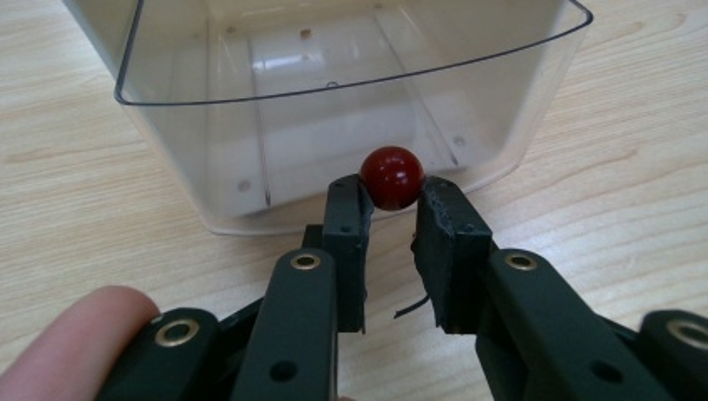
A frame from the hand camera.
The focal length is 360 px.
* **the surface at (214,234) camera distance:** 0.159 m
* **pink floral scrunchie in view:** false
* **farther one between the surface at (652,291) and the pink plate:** can't see any pink plate
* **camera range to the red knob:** 0.105 m
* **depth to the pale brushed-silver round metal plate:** can't see any pale brushed-silver round metal plate
